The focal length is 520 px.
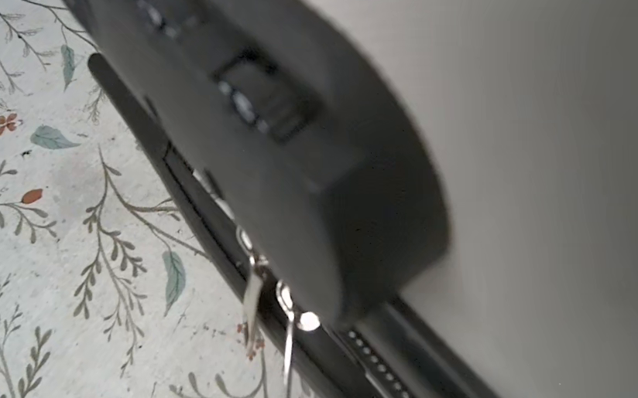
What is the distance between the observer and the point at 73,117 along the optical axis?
0.272 m

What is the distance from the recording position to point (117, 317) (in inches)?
8.56

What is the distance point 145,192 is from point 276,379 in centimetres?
10.5

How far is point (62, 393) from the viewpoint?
20.6 centimetres

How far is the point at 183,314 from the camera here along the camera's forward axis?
0.214 metres

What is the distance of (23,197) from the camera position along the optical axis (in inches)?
9.94

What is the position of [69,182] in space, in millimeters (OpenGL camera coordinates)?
(-125, 8, -253)

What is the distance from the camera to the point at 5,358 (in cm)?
21.5

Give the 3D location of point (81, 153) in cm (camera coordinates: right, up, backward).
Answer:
(-12.3, 2.2, -26.0)

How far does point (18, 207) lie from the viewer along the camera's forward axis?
25.0cm

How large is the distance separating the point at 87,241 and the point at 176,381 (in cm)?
7.8

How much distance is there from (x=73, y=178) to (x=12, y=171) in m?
0.038

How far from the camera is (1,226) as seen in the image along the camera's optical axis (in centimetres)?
24.7

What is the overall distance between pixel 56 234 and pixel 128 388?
8.2 centimetres

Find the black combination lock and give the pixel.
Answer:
(234, 69)
